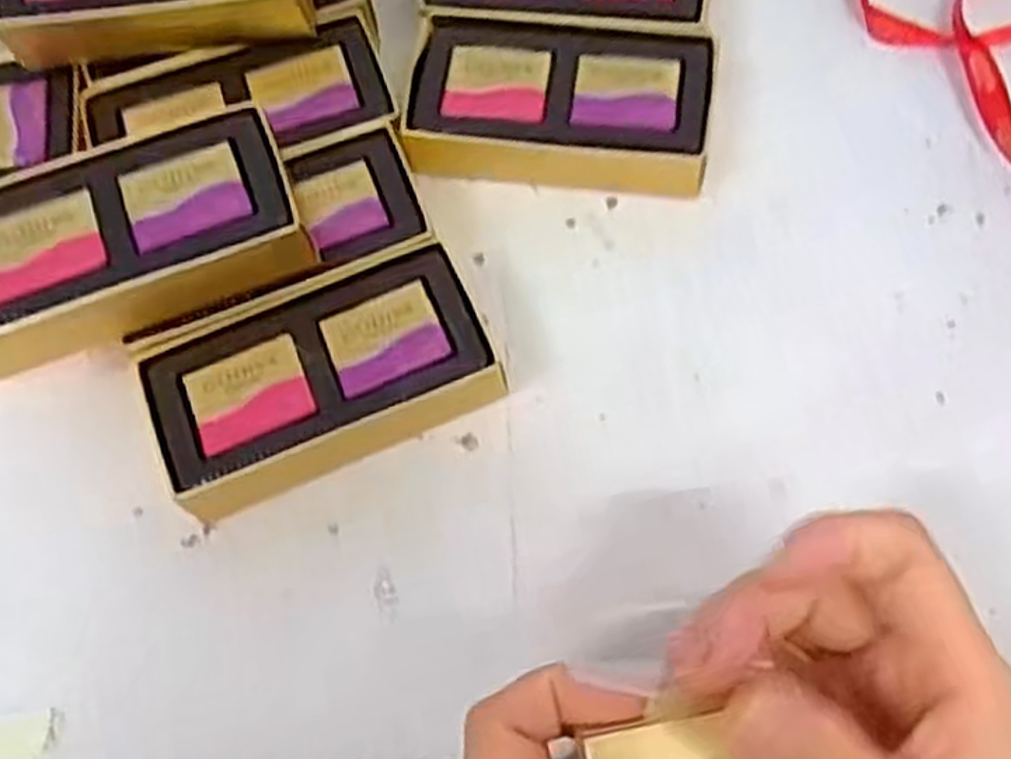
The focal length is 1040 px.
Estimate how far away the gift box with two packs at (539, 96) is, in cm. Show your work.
Endpoints: (407, 88), (710, 116)
Actual size ≈ 11.8 cm
Apparent size = sqrt((710 - 407)^2 + (116 - 88)^2) = 304 px
Depth = focal length * actual size / apparent size = 1040 * 11.8 / 304 = 40.4 cm
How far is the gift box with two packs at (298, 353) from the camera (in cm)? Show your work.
Endpoints: (158, 450), (479, 313)
Actual size ≈ 12.2 cm
Apparent size = sqrt((479 - 158)^2 + (450 - 313)^2) = 349 px
Depth = focal length * actual size / apparent size = 1040 * 12.2 / 349 = 36.4 cm
